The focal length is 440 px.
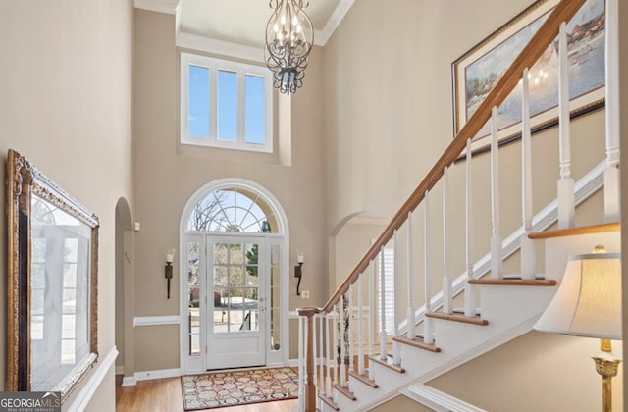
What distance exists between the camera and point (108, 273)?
3.73m

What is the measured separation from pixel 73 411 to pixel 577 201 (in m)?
2.90

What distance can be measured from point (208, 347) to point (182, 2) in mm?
4836

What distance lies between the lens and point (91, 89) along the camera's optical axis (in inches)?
118

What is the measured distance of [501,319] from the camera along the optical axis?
1917 mm

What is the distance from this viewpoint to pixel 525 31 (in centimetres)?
320

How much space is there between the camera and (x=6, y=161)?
5.06ft

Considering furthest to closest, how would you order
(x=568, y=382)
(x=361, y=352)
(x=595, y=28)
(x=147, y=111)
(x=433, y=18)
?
(x=147, y=111) → (x=433, y=18) → (x=361, y=352) → (x=595, y=28) → (x=568, y=382)

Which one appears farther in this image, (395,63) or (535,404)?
(395,63)

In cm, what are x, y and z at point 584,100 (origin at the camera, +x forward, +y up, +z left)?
(270, 64, -164)

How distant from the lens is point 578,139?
2.73m

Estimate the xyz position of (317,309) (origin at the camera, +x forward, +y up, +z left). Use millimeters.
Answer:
(4012, -937, -31)

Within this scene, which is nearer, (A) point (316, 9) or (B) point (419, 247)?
(B) point (419, 247)

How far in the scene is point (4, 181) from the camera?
154 centimetres

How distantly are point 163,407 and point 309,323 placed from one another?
7.05ft

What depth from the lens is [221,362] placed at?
631 centimetres

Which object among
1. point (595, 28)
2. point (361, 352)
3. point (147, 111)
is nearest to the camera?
point (595, 28)

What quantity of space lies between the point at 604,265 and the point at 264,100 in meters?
6.49

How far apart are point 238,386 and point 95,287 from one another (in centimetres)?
314

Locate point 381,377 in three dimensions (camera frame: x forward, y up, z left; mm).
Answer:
(2951, -1140, -447)

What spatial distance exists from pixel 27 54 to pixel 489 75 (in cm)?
317

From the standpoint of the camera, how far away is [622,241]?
35.8 inches

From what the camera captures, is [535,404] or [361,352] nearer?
[535,404]
